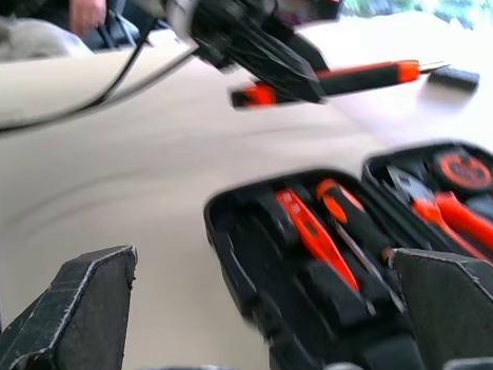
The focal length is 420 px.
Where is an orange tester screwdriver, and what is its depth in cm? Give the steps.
Pixel: (316, 238)
Opposite edges: (306, 248), (328, 234)
Size in the image = sqrt((328 - 306)**2 + (248 - 234)**2) = 26 px
True size ~ 2.0 cm
Depth = focal length * true size / size in the image = 420 * 2.0 / 26 = 32.3 cm
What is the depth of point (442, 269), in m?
0.08
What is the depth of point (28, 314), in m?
0.06
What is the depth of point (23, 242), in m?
0.31
